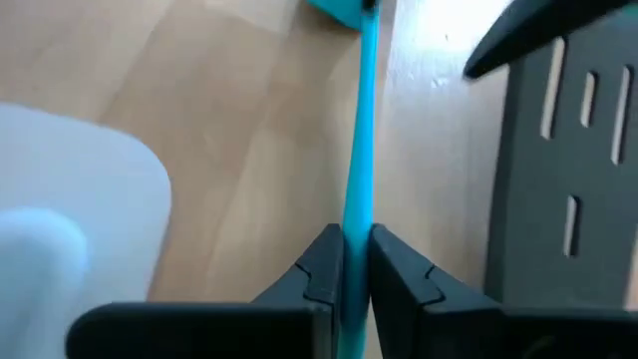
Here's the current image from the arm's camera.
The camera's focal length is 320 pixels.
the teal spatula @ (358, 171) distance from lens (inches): 3.7
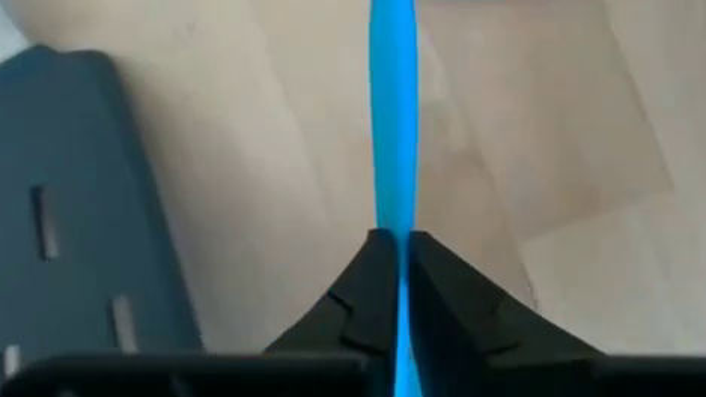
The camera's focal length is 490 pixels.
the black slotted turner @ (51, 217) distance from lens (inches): 5.3
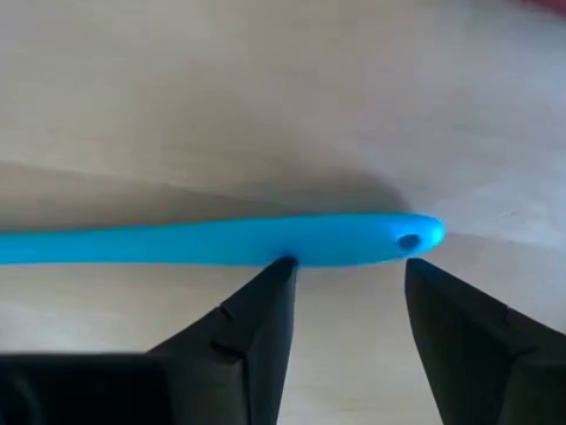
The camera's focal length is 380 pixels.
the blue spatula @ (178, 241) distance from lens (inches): 4.2
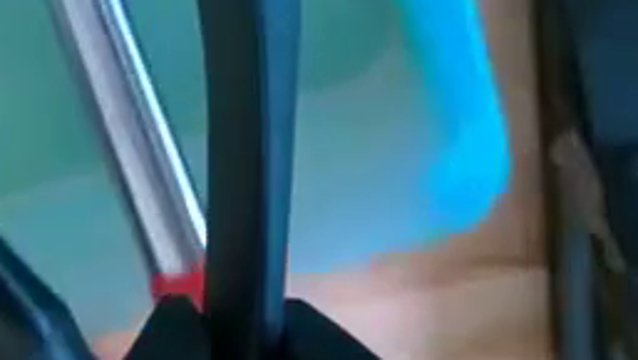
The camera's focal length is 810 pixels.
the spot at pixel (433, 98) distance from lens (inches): 9.7
